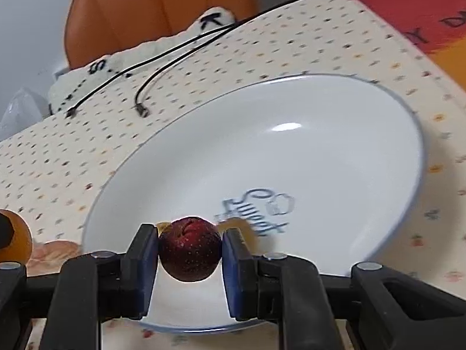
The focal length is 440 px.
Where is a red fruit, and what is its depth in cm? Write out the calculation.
Pixel: (188, 245)
Opposite edges: (189, 217), (189, 281)
Span in the image = 281 - 217 = 64 px
Physical span ≈ 2.0 cm
Depth = focal length * physical span / span in the image = 440 * 2.0 / 64 = 13.8 cm
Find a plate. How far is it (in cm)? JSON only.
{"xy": [319, 160], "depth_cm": 26.9}
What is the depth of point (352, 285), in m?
0.086
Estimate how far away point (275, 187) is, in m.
0.273
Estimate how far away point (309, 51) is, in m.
0.430
